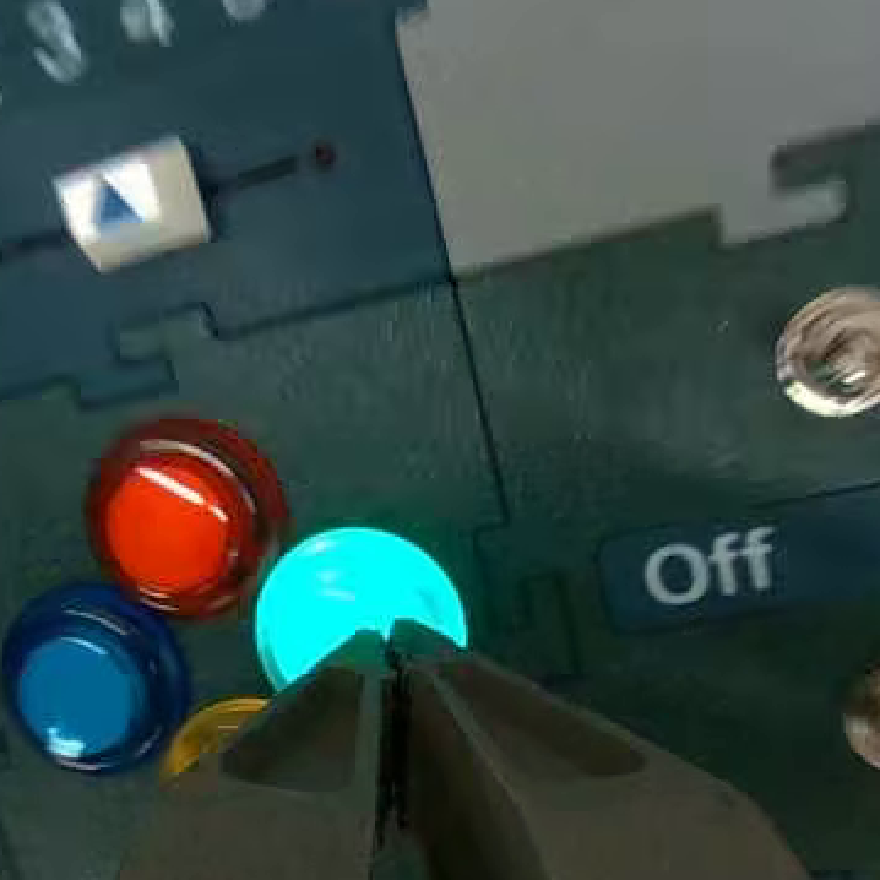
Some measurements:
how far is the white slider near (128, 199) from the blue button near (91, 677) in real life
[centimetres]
7.5 centimetres
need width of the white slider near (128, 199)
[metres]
0.019 metres
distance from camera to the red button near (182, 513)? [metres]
0.158 metres
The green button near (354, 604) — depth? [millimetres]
156 millimetres
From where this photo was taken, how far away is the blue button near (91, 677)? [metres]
0.166 metres
